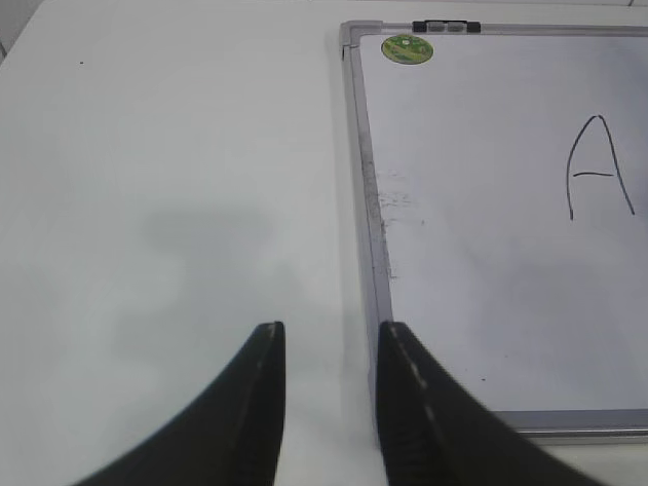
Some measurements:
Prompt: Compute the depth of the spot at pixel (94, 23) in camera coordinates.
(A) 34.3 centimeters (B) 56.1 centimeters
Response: (B) 56.1 centimeters

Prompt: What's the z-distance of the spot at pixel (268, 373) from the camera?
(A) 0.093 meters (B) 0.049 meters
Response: (A) 0.093 meters

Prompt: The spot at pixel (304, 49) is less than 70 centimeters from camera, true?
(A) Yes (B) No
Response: (A) Yes

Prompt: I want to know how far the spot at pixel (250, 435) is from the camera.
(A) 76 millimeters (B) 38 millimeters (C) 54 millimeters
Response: (A) 76 millimeters

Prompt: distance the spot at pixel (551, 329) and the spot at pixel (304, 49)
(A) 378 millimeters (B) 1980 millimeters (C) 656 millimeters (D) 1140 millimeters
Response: (A) 378 millimeters

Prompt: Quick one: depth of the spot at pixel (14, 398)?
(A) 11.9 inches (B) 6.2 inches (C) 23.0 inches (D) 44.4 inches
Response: (A) 11.9 inches

